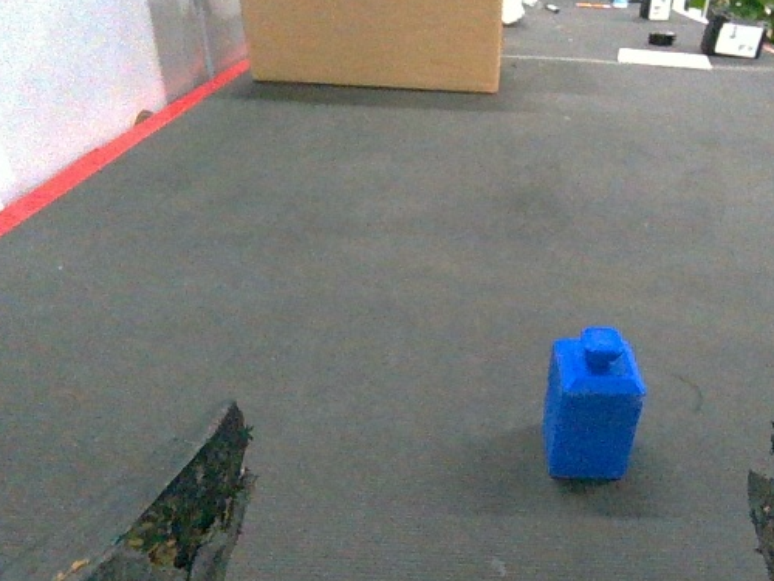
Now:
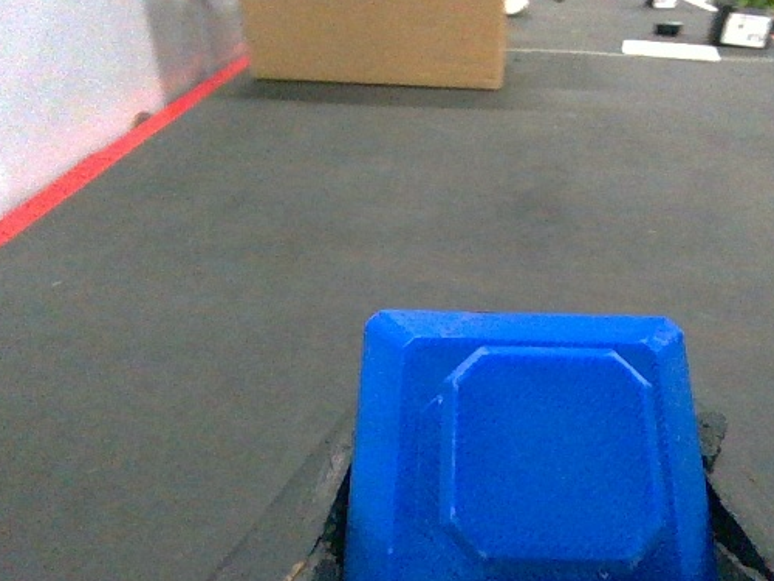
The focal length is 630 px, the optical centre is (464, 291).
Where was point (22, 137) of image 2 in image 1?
[25, 129]
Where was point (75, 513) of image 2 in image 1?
[77, 480]
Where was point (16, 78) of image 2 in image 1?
[21, 71]
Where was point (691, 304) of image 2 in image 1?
[683, 293]
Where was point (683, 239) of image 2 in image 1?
[676, 233]
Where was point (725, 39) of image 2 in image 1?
[717, 48]
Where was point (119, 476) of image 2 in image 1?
[121, 447]
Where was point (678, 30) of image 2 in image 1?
[672, 40]
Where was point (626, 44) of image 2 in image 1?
[620, 52]
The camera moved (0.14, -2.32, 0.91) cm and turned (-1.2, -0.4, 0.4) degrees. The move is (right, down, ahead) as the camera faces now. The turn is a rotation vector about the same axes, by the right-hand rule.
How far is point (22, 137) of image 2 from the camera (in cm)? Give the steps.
Same point in image 1: (25, 129)
Lens distortion: small
With the camera's turn undone = (25, 129) rotated by (1.2, 0.4, -0.4) degrees = (28, 119)
Shift in y = 119 - 137 = -18 px
Pixels from centre = 119 - 291 = -172 px
Depth = (focal length × move down - pixels from centre × move ahead) / shift = (630 × (-2.32) - (-172) × 0.91) / (-18) = (-1461.6 - (-156.52)) / (-18) = -1305.08 / (-18) = 72.5 cm
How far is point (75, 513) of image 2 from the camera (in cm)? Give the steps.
Same point in image 1: (77, 480)
Lens distortion: small
With the camera's turn undone = (77, 480) rotated by (1.2, 0.4, -0.4) degrees = (87, 468)
Shift in y = 468 - 513 = -45 px
Pixels from centre = 468 - 291 = 177 px
Depth = (focal length × move down - pixels from centre × move ahead) / shift = (630 × (-2.32) - 177 × 0.91) / (-45) = (-1461.6 - 161.07) / (-45) = -1622.67 / (-45) = 36.1 cm
